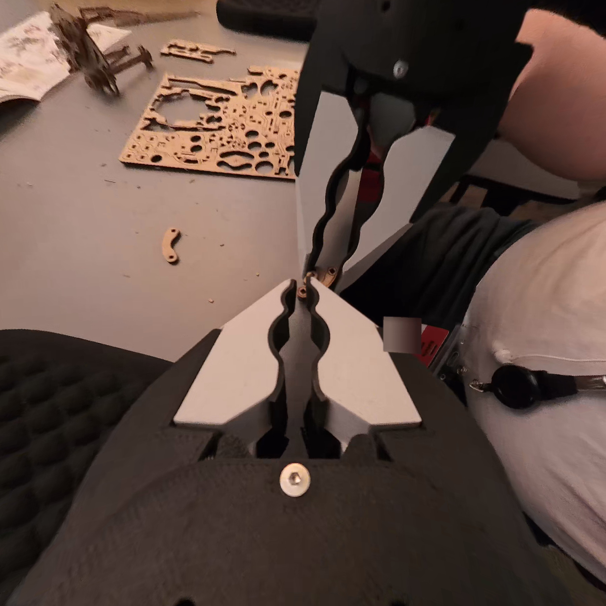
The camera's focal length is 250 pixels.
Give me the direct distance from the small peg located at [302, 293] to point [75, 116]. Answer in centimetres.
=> 31.1
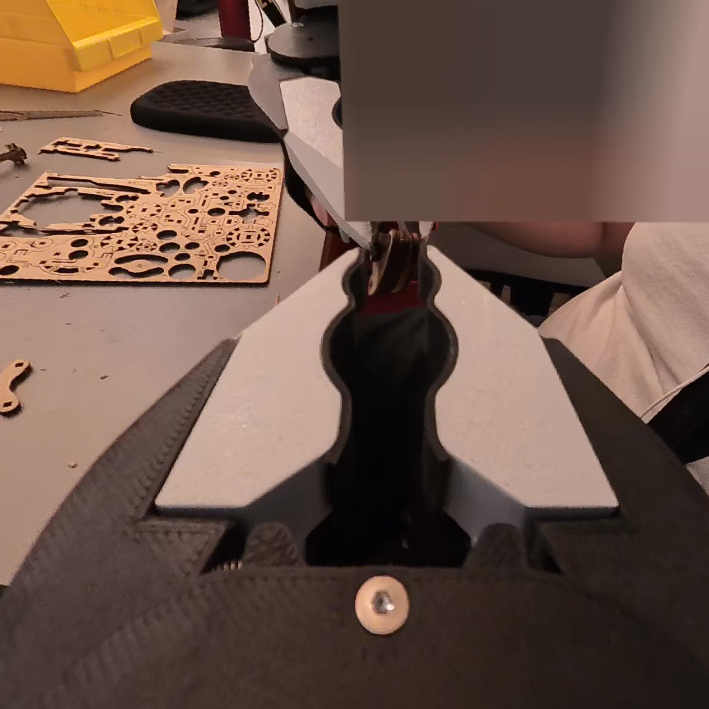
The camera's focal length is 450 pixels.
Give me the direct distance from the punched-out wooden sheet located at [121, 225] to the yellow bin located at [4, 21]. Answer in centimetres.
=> 33.7
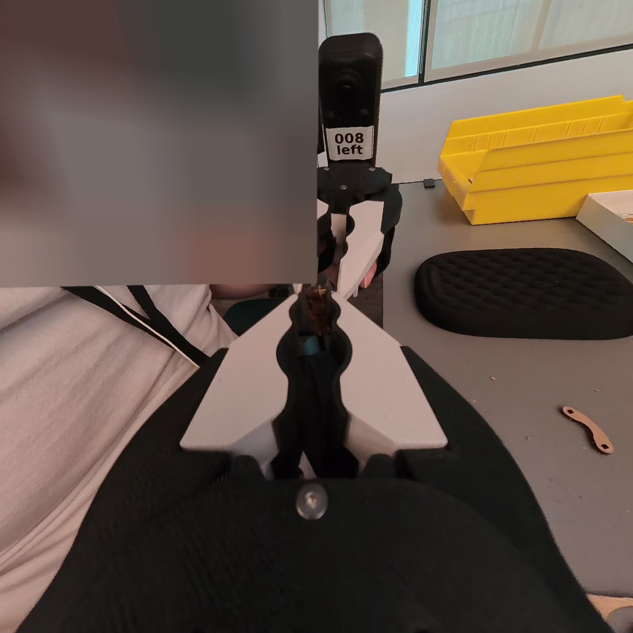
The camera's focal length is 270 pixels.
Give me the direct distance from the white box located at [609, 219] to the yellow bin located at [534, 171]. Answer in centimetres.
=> 9.8
